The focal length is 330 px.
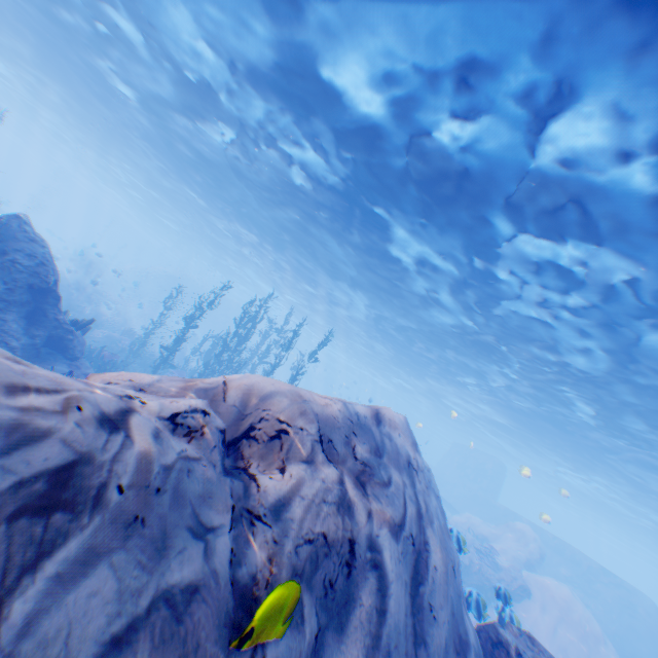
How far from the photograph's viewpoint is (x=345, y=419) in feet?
15.0

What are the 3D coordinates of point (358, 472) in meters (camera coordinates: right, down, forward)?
(0.37, 1.80, 4.12)

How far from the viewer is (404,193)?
1173 cm

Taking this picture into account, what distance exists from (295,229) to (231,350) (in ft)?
27.1

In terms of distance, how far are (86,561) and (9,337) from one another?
9.31 meters

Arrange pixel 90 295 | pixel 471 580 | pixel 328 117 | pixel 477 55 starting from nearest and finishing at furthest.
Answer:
pixel 477 55, pixel 328 117, pixel 471 580, pixel 90 295

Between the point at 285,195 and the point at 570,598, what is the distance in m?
26.6

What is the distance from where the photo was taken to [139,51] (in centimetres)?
1370

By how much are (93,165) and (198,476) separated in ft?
163

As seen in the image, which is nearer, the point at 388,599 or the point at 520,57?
the point at 388,599

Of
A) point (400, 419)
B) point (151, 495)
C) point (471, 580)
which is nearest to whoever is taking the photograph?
point (151, 495)

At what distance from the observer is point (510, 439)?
35.4 m

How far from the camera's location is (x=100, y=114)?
74.9 ft

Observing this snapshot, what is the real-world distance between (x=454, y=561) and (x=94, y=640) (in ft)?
15.9

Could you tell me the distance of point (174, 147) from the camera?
797 inches

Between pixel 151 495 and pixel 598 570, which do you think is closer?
pixel 151 495

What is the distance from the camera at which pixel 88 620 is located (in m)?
1.46

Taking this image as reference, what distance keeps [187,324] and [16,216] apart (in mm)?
8173

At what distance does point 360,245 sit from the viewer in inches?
671

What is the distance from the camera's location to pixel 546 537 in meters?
29.8

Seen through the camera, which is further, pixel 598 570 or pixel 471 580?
pixel 598 570

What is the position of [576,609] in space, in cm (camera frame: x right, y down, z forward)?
(1319, 1494, 1755)

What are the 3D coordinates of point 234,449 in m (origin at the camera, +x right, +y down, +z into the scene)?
(-1.07, 1.37, 3.74)
